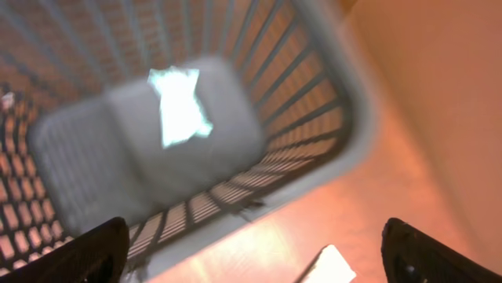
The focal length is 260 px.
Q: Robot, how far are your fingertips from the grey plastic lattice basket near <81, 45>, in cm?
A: 35.4 centimetres away.
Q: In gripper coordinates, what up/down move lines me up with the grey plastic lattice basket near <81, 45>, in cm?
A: Move the gripper 4.1 centimetres up.
